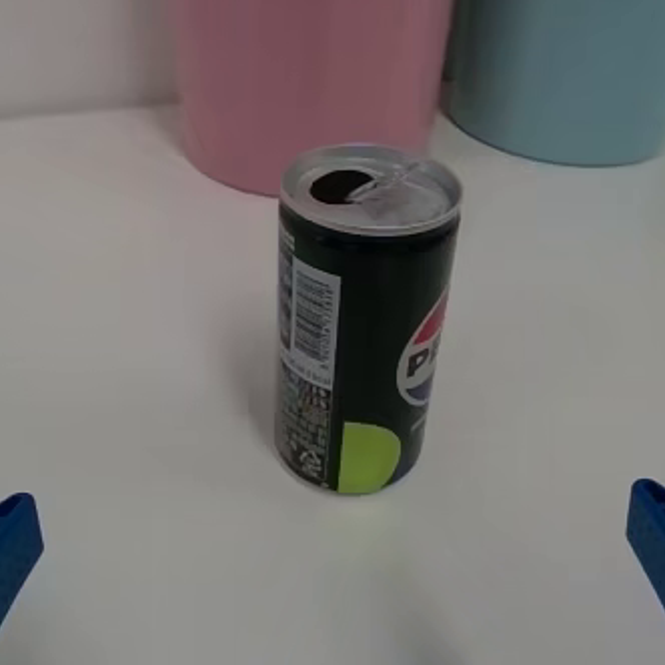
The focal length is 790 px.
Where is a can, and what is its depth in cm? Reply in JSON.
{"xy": [367, 319], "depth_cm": 21.9}
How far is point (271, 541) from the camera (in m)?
0.243
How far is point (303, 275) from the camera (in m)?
0.219
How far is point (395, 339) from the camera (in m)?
0.225
